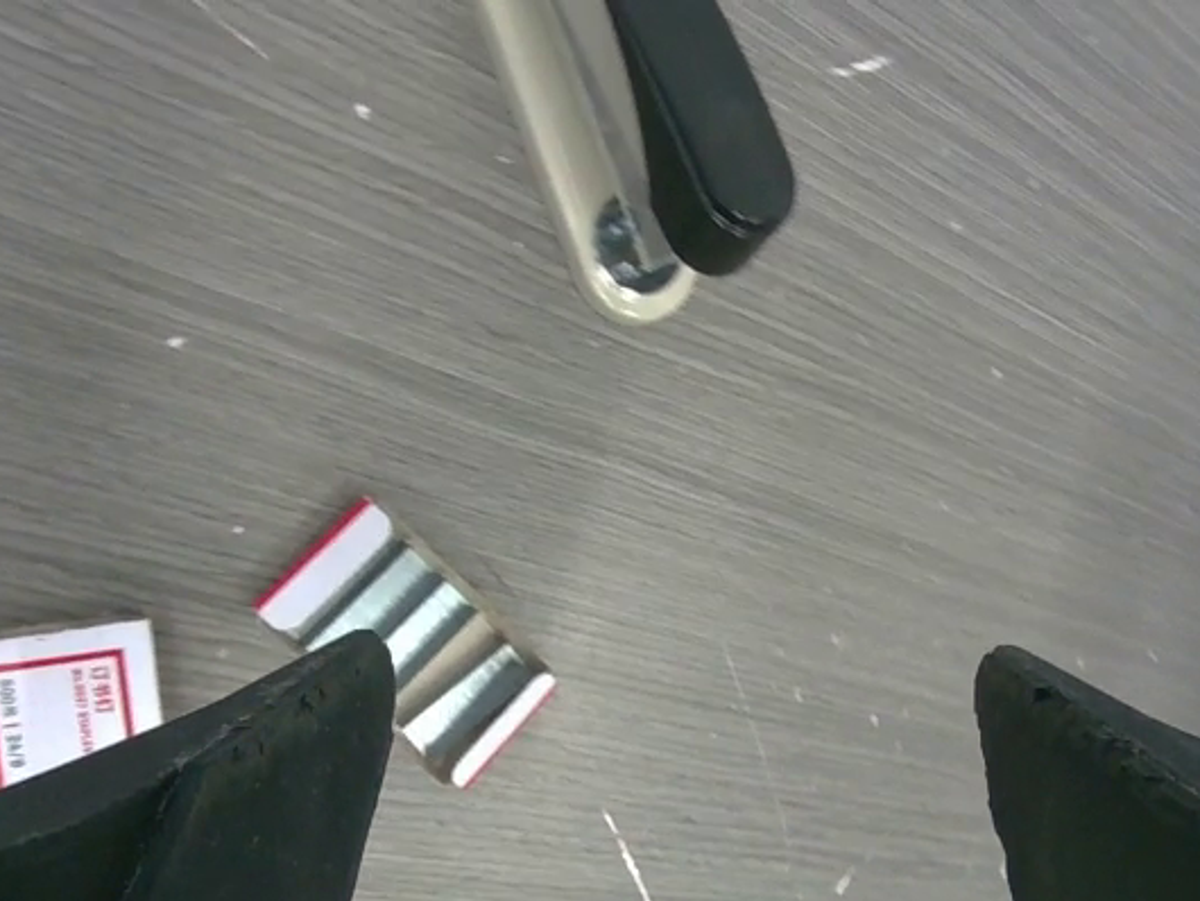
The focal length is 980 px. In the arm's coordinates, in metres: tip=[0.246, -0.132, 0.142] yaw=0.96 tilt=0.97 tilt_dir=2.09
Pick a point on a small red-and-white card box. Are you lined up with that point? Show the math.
Small red-and-white card box: pixel (50, 691)
Spot straight below the gripper: (436, 604)
Gap right in the picture ~ -0.085 m
Gap up in the picture ~ -0.014 m
Picture right, in the arm's axes = (cos(yaw), sin(yaw)) = (cos(0.96), sin(0.96)) = (0.574, 0.819)
Picture up, in the arm's axes = (-sin(yaw), cos(yaw)) = (-0.819, 0.574)
Move = gap right * picture right + gap up * picture up = -0.085 * (0.574, 0.819) + (-0.014) * (-0.819, 0.574) = (-0.037, -0.078) m
Target = tip + move = (0.246, -0.132) + (-0.037, -0.078) = (0.209, -0.210) m
Distance to move = sqrt((-0.037)**2 + (-0.078)**2) = 0.086 m
Lined up (within 0.02 m)? 0.086 >= 0.02, so no
